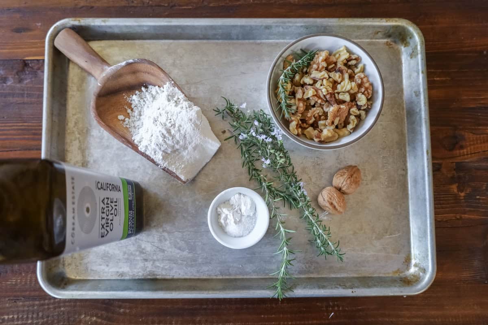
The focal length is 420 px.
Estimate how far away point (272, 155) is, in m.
0.496
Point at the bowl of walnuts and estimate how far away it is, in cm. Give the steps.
Location: (324, 92)
Edge pixels: (275, 59), (374, 123)
Apparent span = sqrt((374 - 275)^2 + (123 - 59)^2) = 118 px
Real span: about 13.4 cm
Distance = focal length * real span / apparent span = 420 * 13.4 / 118 = 47.7 cm
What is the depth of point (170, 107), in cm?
46.5
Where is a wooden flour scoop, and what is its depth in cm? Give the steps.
Location: (112, 85)
Edge pixels: (67, 28), (184, 181)
Apparent span = sqrt((184 - 67)^2 + (181 - 28)^2) = 193 px
Real span: about 21.9 cm
Distance = focal length * real span / apparent span = 420 * 21.9 / 193 = 47.7 cm
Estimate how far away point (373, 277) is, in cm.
51.0
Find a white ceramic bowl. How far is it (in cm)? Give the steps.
Location: (330, 47)
Edge pixels: (279, 53), (375, 122)
Apparent span = sqrt((375 - 279)^2 + (122 - 53)^2) = 118 px
Real span: about 13.2 cm
Distance = focal length * real span / apparent span = 420 * 13.2 / 118 = 47.0 cm
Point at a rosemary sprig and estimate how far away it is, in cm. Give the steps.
Location: (284, 175)
Edge pixels: (224, 98), (290, 289)
Apparent span = sqrt((290 - 224)^2 + (289 - 98)^2) = 202 px
Real span: about 23.6 cm
Distance = focal length * real span / apparent span = 420 * 23.6 / 202 = 49.1 cm
